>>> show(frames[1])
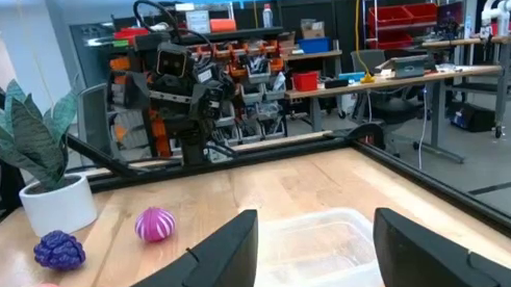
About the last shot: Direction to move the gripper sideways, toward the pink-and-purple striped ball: left.
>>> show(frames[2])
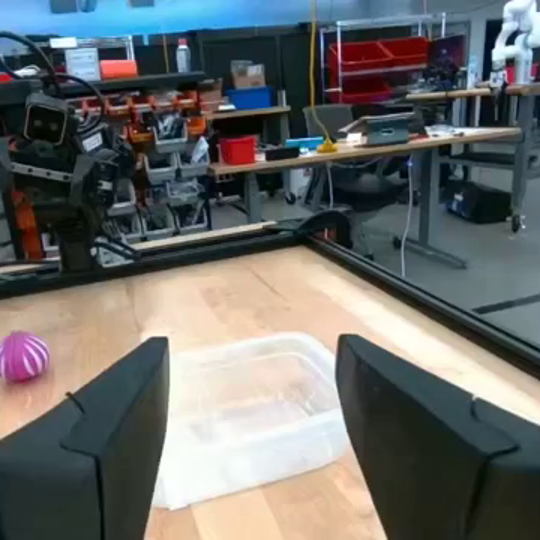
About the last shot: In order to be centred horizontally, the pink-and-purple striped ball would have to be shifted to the right.
